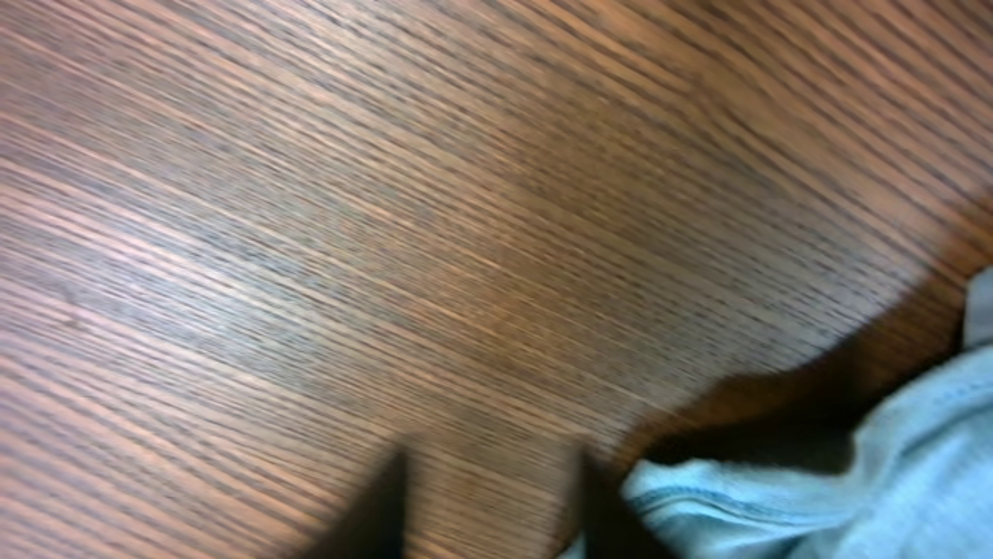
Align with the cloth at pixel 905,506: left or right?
right
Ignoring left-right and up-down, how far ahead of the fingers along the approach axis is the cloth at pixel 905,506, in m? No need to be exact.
about 0.01 m
